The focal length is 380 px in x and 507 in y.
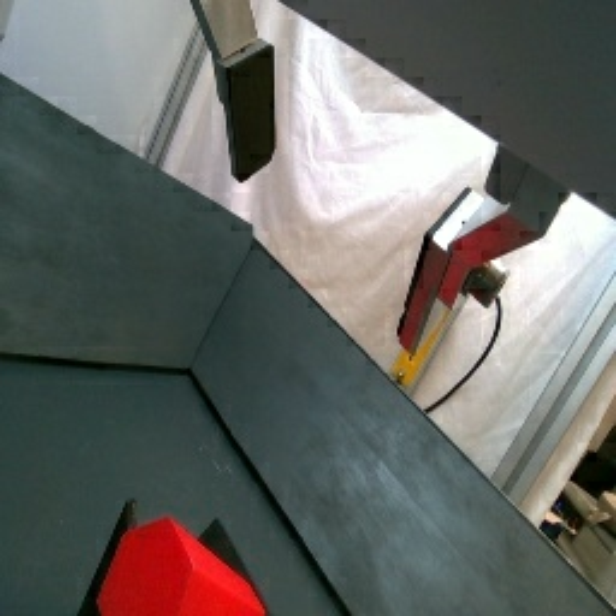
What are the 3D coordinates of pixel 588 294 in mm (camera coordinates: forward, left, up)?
(491, -379, 16)

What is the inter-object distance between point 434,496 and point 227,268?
0.386m

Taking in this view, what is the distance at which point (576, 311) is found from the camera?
49.6 cm

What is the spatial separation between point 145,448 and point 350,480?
22.7 centimetres

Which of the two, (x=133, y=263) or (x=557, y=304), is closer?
(x=133, y=263)

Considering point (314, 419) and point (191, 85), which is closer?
point (314, 419)

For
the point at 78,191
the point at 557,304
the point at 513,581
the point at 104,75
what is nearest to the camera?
the point at 513,581

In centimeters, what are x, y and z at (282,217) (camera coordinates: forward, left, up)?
(75.6, 3.6, 14.0)

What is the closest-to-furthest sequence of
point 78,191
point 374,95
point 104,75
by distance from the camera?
point 78,191, point 374,95, point 104,75

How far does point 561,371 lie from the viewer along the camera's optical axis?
0.471 m

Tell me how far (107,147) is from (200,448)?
29.2 cm

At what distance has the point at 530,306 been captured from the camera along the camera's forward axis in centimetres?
52.5

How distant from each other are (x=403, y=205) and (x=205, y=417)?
0.412 m

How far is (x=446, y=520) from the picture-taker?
0.417 meters

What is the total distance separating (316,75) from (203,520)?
2.188ft

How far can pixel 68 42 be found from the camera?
78.5 cm

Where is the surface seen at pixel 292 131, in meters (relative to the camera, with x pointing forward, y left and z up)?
(0.773, 0.017, 0.277)

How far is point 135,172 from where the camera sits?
1.578ft

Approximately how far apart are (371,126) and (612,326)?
17.45 inches

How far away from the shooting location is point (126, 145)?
37.10 inches

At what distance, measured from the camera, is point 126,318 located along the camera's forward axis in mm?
450

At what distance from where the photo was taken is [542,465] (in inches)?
18.08

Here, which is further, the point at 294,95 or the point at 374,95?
the point at 294,95
